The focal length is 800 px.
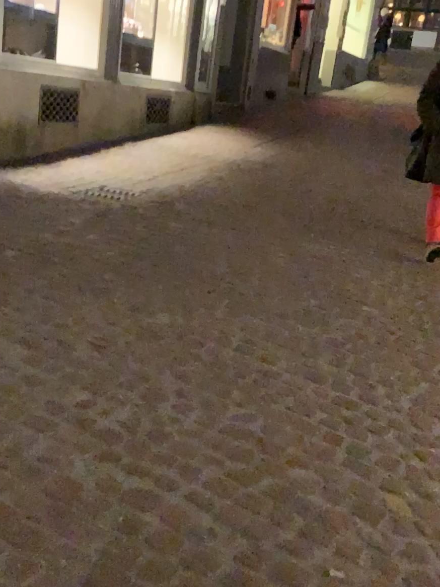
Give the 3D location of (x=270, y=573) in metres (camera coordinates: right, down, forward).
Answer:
(0.12, 0.69, 1.97)

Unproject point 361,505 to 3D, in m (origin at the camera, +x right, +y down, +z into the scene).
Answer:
(0.42, 0.63, 2.36)

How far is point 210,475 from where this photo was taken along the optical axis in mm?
2362

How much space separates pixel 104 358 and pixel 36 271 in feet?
3.33

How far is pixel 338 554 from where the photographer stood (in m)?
2.10

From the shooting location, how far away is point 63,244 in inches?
172

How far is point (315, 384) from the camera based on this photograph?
3.14 metres

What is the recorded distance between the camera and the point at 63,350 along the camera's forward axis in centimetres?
302

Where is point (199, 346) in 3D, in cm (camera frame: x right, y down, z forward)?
(-9, 22, 330)

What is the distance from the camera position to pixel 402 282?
484 centimetres

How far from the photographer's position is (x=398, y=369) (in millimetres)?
3472

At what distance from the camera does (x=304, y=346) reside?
3.52 meters

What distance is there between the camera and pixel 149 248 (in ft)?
15.0
